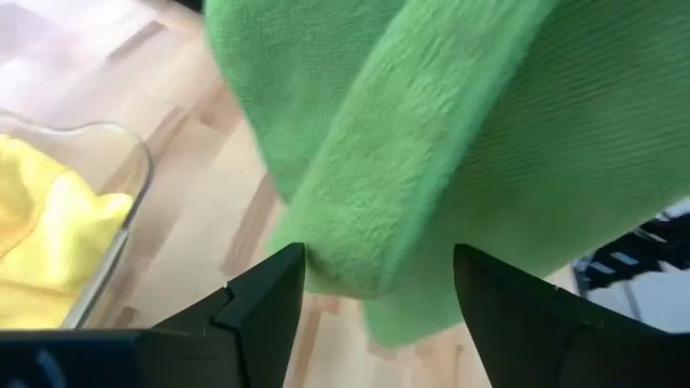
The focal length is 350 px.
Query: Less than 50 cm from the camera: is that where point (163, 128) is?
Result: yep
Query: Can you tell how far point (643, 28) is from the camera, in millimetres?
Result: Somewhere near 78 mm.
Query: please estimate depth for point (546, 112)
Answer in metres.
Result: About 0.093 m from the camera.
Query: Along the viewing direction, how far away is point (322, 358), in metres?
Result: It's roughly 0.259 m from the lens.
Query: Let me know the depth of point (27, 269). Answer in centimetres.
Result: Estimated at 17.5 cm.
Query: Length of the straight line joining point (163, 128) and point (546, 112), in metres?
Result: About 0.299 m.
